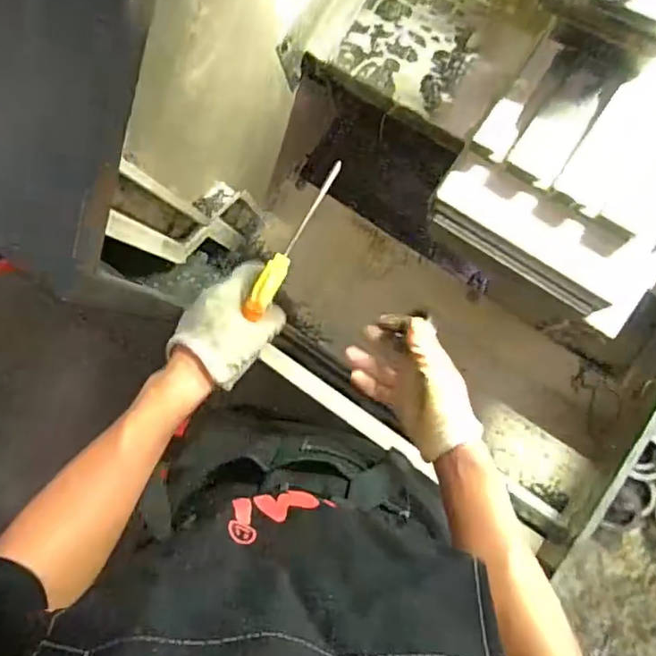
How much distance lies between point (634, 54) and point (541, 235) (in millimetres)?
171

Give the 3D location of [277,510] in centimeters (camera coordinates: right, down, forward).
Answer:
(-3.7, 13.2, 42.6)

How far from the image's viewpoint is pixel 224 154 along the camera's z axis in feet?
2.25

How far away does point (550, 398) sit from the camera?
2.706 feet

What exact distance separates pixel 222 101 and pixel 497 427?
1.838 feet

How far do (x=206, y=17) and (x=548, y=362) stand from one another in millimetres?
614

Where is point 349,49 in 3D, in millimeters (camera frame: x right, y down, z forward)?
(26, -331, 678)

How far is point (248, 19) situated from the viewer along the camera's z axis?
55.8 centimetres

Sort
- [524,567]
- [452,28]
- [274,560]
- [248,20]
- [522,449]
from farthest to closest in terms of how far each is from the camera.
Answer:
[522,449] > [452,28] > [248,20] > [524,567] > [274,560]

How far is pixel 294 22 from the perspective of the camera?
62.1 centimetres

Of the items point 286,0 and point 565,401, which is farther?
point 565,401

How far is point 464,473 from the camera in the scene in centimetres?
50.9

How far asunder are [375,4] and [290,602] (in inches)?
25.09

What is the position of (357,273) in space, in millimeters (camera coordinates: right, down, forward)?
(44, -83, 863)

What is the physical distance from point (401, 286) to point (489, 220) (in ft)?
0.97

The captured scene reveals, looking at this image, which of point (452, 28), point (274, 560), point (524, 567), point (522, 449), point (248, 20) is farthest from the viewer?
point (522, 449)

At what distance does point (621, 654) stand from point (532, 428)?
0.28 metres

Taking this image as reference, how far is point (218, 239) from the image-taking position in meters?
0.80

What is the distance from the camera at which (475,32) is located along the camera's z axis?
0.65 meters

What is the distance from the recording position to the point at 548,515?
2.480 ft

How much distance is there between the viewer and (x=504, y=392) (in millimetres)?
848

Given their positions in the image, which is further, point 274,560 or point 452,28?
point 452,28

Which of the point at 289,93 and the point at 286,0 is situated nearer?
the point at 286,0
